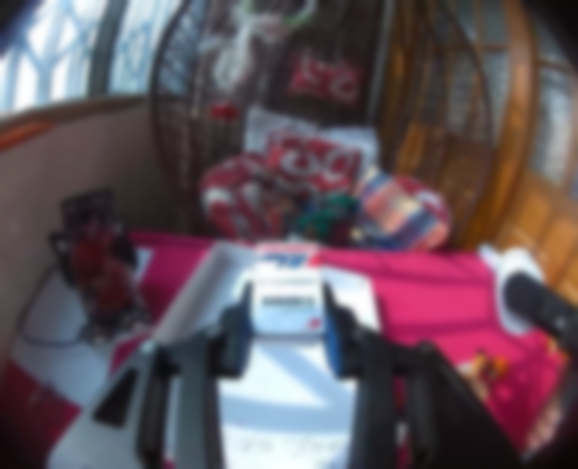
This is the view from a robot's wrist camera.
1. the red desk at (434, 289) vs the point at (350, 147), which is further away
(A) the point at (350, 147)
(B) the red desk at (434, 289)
A
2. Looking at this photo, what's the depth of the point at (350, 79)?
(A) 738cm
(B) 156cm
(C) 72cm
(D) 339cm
C
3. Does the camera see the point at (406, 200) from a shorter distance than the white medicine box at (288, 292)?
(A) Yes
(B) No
B
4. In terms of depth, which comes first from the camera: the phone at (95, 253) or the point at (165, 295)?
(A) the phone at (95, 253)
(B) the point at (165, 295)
A
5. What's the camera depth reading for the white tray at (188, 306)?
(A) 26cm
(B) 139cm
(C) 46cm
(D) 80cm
A
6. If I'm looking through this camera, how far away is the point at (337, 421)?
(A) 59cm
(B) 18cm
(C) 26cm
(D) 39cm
B
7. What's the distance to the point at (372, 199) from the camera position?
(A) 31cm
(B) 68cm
B
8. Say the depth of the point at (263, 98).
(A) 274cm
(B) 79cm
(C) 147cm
B
